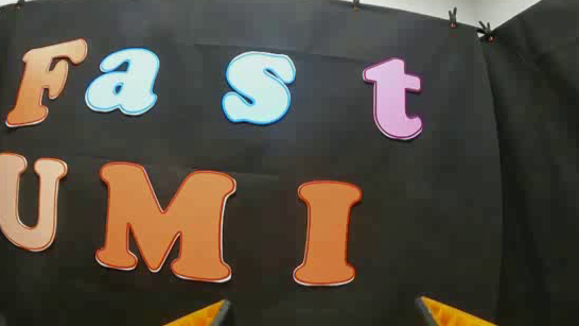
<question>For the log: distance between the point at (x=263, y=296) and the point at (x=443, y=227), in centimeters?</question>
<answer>53.6cm</answer>
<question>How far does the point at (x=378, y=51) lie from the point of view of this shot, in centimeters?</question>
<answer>About 103.9cm.</answer>
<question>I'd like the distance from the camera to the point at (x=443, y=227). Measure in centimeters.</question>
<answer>It's 89.5cm away.</answer>
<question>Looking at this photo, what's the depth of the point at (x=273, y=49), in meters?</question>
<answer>Close to 1.007m.</answer>
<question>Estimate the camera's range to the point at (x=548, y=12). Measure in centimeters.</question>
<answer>Looks like 74.9cm.</answer>
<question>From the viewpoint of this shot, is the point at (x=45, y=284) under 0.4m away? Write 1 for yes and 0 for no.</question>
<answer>0</answer>
